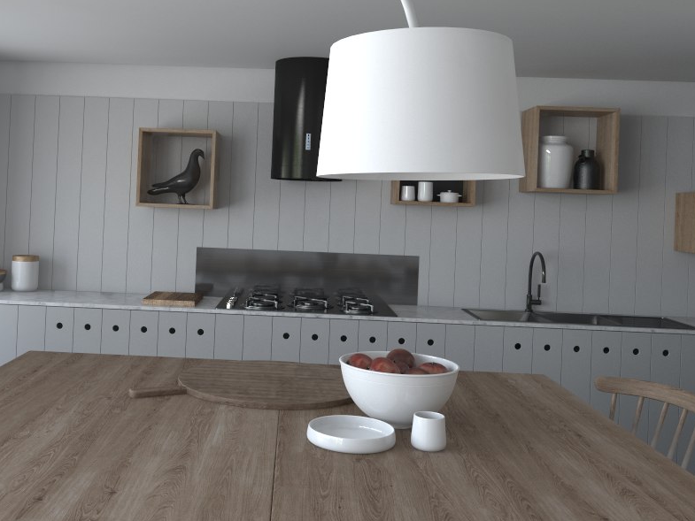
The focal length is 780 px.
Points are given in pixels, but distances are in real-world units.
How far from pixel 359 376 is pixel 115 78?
3.28 metres

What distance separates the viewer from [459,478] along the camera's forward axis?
5.71 ft

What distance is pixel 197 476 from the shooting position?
164cm

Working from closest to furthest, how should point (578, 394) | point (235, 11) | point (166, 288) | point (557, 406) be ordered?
point (557, 406) < point (235, 11) < point (578, 394) < point (166, 288)

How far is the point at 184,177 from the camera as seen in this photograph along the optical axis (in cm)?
447

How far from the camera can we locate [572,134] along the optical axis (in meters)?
4.81

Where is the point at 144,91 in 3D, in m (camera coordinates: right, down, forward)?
(-1.24, -1.03, 4.63)

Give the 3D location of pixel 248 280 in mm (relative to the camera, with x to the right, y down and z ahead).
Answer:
(-601, 124, 4737)

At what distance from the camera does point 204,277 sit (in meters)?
4.72

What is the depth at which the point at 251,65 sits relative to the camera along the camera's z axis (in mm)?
4547

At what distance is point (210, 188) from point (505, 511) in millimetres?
3145

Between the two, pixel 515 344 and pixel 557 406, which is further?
pixel 515 344

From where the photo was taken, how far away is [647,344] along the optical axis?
14.2 feet

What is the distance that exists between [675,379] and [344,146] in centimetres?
334

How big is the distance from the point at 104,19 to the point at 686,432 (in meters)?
3.62

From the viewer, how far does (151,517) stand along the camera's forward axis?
4.62 feet

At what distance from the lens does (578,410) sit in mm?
2418

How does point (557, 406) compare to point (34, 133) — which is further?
point (34, 133)

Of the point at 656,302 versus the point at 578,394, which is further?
the point at 656,302

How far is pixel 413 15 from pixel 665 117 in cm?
361

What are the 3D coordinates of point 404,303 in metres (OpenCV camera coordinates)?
(0.34, 0.26, 4.81)

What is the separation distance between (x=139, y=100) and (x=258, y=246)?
45.4 inches

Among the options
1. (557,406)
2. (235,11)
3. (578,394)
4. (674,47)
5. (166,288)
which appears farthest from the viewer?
(166,288)
